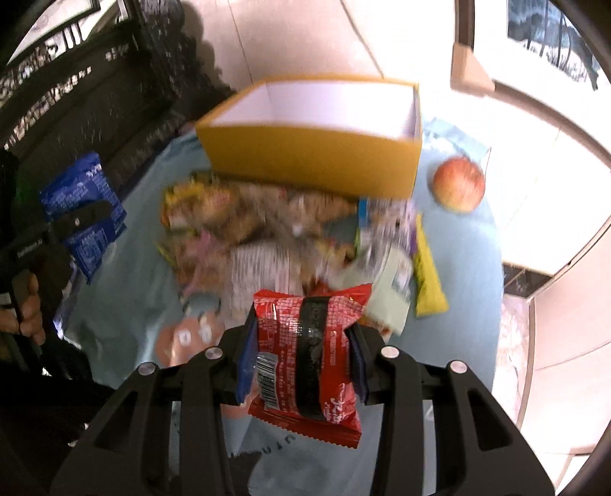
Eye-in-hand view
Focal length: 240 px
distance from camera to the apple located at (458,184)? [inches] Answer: 9.6 inches
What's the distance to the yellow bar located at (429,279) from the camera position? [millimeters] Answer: 229 millimeters
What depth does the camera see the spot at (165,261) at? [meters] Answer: 0.322 meters
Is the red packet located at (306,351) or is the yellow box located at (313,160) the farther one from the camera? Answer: the yellow box
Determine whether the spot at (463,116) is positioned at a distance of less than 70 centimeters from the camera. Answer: yes
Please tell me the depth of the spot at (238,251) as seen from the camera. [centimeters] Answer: 23.0 centimeters
